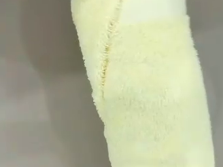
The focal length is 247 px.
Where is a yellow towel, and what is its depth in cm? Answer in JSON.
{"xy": [148, 122], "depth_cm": 14.6}
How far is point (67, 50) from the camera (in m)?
0.189
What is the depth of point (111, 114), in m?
0.152
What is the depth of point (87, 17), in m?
0.139
